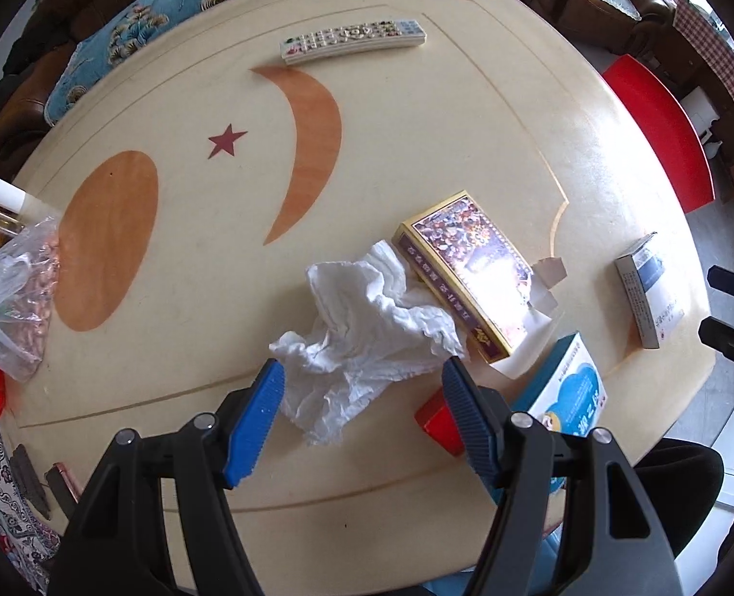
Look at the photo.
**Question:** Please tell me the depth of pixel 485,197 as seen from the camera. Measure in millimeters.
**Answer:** approx. 193 millimeters

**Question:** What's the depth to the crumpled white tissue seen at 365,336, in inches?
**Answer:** approx. 5.7 inches

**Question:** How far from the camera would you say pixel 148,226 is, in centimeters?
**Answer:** approx. 20.0 centimeters

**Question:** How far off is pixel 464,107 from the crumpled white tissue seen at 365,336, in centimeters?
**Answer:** approx. 20.7 centimeters

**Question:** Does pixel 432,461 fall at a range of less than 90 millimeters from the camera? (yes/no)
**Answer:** no

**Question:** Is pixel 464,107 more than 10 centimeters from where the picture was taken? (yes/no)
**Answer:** yes

